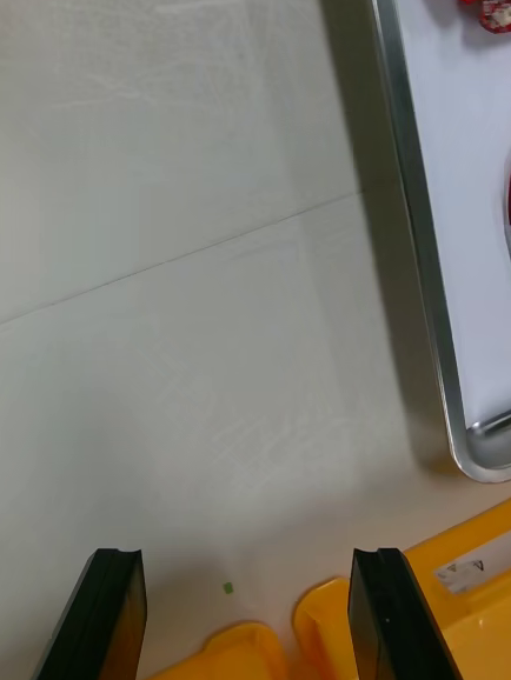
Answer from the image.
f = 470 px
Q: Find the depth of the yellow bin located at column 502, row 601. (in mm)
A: About 239 mm.
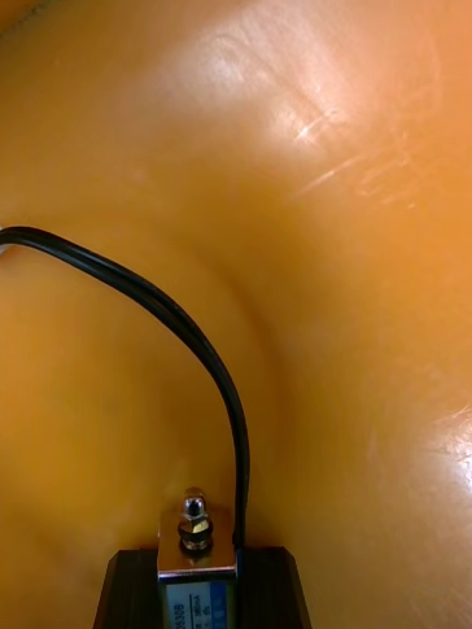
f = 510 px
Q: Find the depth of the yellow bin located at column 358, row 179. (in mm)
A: About 81 mm.
